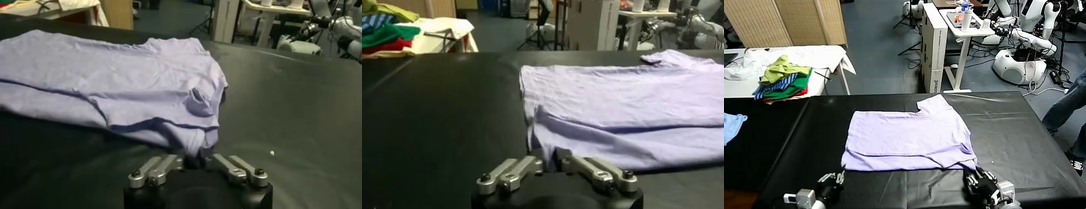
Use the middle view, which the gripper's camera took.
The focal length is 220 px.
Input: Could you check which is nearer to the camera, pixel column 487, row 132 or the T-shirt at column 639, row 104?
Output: Pixel column 487, row 132.
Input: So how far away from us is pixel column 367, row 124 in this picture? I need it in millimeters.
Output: ~293 mm.
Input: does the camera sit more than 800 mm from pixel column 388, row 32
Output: No.
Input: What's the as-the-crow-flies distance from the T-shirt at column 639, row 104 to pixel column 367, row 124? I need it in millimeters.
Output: ~406 mm.
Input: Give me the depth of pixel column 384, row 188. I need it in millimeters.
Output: ~206 mm.
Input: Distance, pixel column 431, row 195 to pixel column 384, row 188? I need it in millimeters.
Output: ~49 mm.
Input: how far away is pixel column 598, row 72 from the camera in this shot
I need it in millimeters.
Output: ~464 mm.
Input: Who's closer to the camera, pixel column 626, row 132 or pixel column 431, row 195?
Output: Pixel column 431, row 195.
